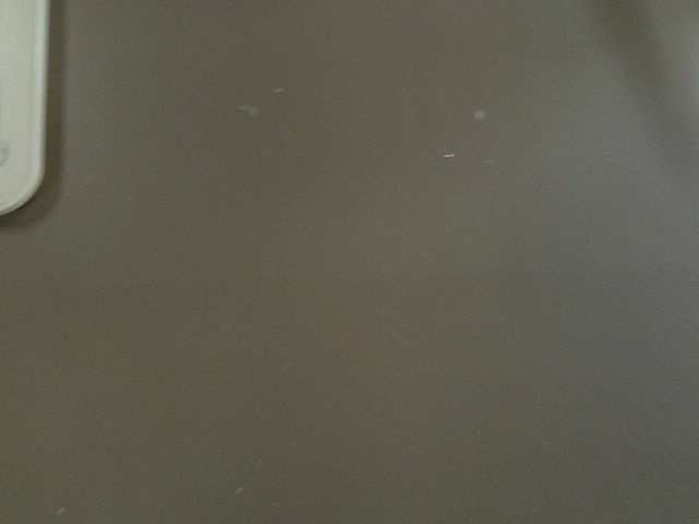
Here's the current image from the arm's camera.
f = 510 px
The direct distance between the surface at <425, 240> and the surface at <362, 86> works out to 13.1cm.
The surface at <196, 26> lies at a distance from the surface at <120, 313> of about 23.2cm.
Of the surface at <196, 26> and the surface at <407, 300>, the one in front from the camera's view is the surface at <407, 300>.
